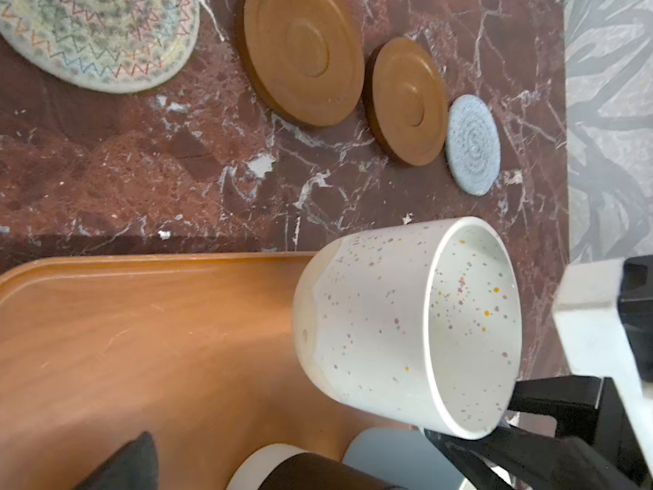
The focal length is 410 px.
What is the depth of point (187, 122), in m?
0.249
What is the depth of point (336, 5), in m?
0.320
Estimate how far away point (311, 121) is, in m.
0.300
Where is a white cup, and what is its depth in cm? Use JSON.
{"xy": [406, 297], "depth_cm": 16.9}
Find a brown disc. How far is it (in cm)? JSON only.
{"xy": [300, 43], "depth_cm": 30.1}
